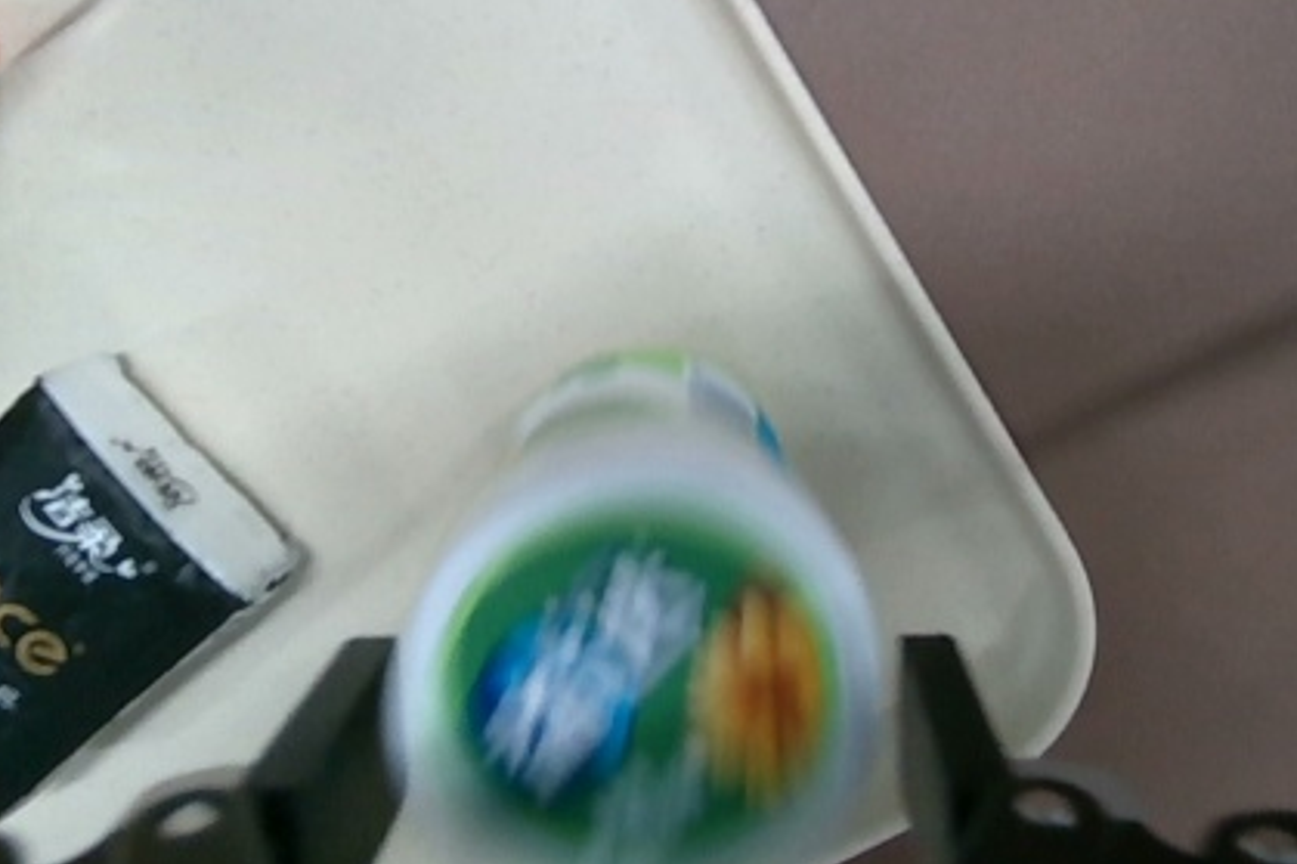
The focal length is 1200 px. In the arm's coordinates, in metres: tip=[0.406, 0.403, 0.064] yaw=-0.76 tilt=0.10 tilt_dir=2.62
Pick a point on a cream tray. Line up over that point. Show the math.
Cream tray: pixel (351, 78)
Spot straight below the gripper: (660, 675)
Error right in the image ≈ -0.066 m
Error up in the image ≈ 0.078 m
Image right, in the arm's axes = (cos(yaw), sin(yaw)) = (cos(-0.76), sin(-0.76)) = (0.725, -0.689)
Image up, in the arm's axes = (-sin(yaw), cos(yaw)) = (0.689, 0.725)
Move = error right · image right + error up · image up = -0.066 · (0.725, -0.689) + 0.078 · (0.689, 0.725) = (0.006, 0.102) m
Target = tip + move = (0.406, 0.403) + (0.006, 0.102) = (0.412, 0.505) m
Distance to move = √(0.006² + 0.102²) = 0.102 m
Lined up to begin with (within 0.02 m)? 0.102 ≥ 0.02, so no
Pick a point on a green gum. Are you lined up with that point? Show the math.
Green gum: pixel (639, 661)
Spot straight below the gripper: (660, 675)
Error right in the image ≈ 0.001 m
Error up in the image ≈ 0.013 m
Image right, in the arm's axes = (cos(yaw), sin(yaw)) = (cos(-0.76), sin(-0.76)) = (0.725, -0.689)
Image up, in the arm's axes = (-sin(yaw), cos(yaw)) = (0.689, 0.725)
Move = error right · image right + error up · image up = 0.001 · (0.725, -0.689) + 0.013 · (0.689, 0.725) = (0.010, 0.009) m
Target = tip + move = (0.406, 0.403) + (0.010, 0.009) = (0.416, 0.412) m
Distance to move = √(0.010² + 0.009²) = 0.013 m
Lined up (within 0.02 m)? 0.013 < 0.02, so yes
